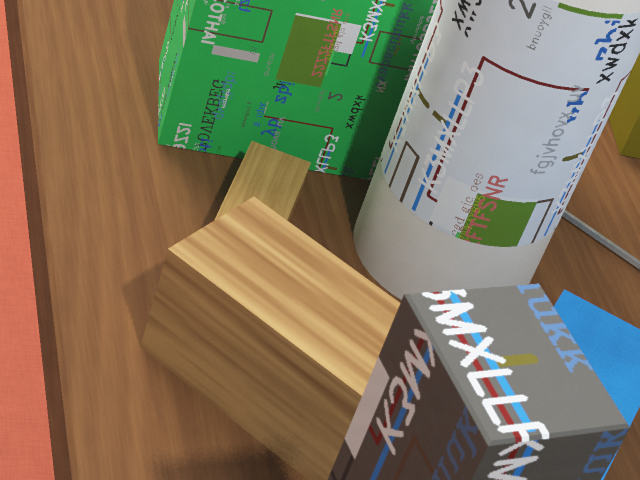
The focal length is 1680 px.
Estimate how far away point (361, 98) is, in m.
0.692
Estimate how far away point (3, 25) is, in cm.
218.1
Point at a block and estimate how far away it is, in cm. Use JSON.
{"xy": [270, 332], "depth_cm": 56.6}
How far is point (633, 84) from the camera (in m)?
0.785
